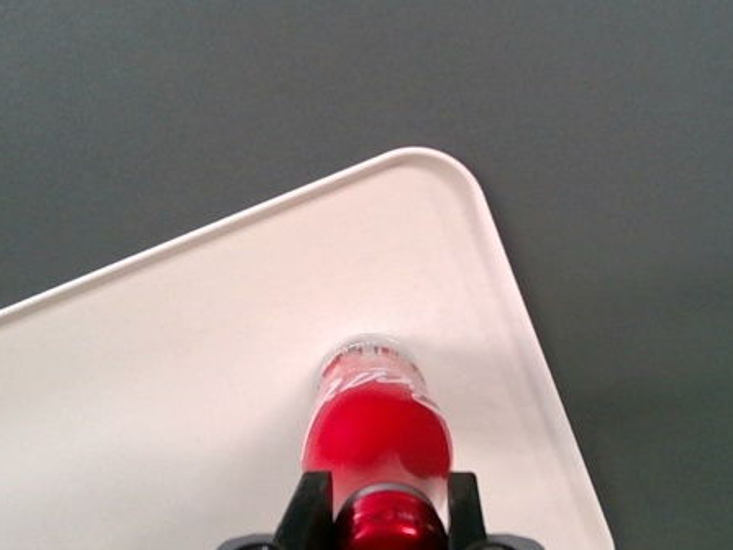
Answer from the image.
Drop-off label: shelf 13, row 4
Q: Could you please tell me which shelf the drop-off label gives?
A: The label gives shelf 13.
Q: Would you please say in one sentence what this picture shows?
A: It shows a gripper's black fingers on either side of a red-topped bottle over a pale tray on a dark grey surface.
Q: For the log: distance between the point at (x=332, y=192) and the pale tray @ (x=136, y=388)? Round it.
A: 0.14 meters.
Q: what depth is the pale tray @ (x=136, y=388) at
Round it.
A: 0.32 meters.
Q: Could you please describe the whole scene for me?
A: A black gripper at the bottom of the view is around a red and clear bottle with white lettering and a shiny red top. The bottle is over a pale tray with a raised rim and a rounded corner. Around the tray is a plain dark grey surface.
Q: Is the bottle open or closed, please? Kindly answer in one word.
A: Closed
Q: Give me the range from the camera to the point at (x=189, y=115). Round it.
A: 0.30 meters.
